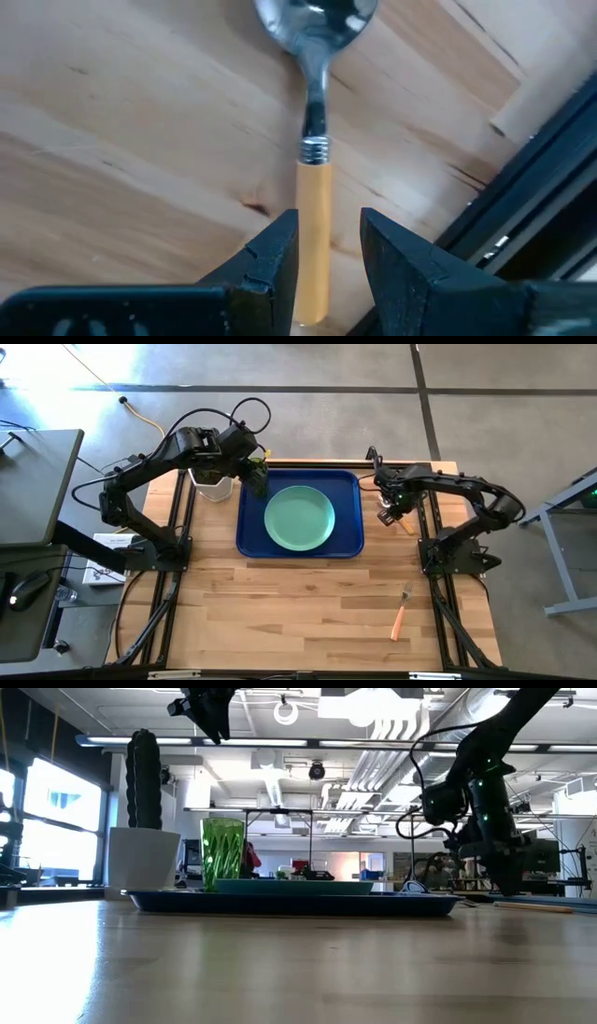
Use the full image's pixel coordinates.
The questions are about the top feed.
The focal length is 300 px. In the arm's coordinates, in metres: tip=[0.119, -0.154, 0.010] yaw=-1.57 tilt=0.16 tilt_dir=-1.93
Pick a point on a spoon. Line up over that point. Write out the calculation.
Spoon: pixel (314, 188)
Going straight down, the gripper lands at: (321, 197)
Error right in the picture ~ -0.003 m
Error up in the picture ~ 0.005 m
Picture right, in the arm's axes = (cos(yaw), sin(yaw)) = (cos(-1.57), sin(-1.57)) = (0.001, -1.000)
Picture up, in the arm's axes = (-sin(yaw), cos(yaw)) = (1.000, 0.001)
Move = error right * picture right + error up * picture up = -0.003 * (0.001, -1.000) + 0.005 * (1.000, 0.001) = (0.005, 0.003) m
Target = tip + move = (0.119, -0.154) + (0.005, 0.003) = (0.124, -0.151) m
Distance to move = sqrt(0.005**2 + 0.003**2) = 0.006 m
Already lined up (within 0.02 m)? 0.006 < 0.02, so yes
